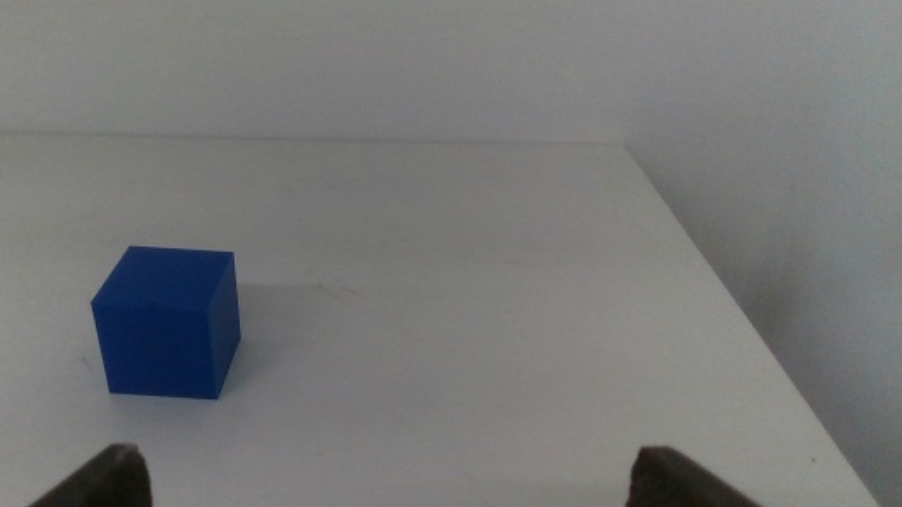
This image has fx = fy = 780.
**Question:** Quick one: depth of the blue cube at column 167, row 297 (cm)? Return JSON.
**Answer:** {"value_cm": 34.0}

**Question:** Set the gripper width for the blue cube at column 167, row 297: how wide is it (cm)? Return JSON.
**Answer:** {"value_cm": 6.9}

